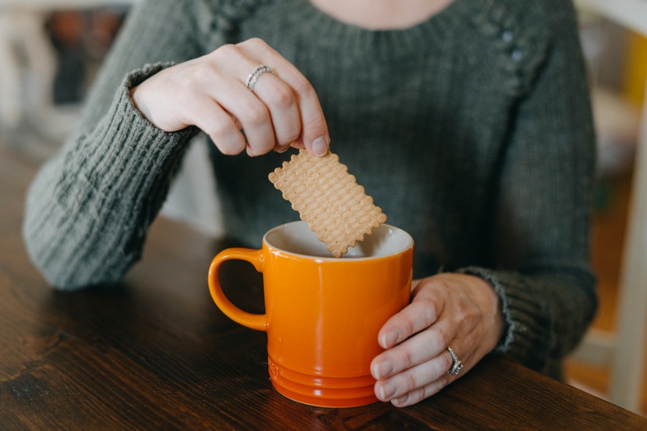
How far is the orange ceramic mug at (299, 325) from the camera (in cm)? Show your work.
Edge pixels: (208, 288), (411, 288)
Physical size ≈ 16.4 cm
Apparent size = 411 - 208 = 203 px
Focal length ≈ 600 px
Depth = focal length × physical size / apparent size = 600 × 16.4 / 203 = 48.5 cm
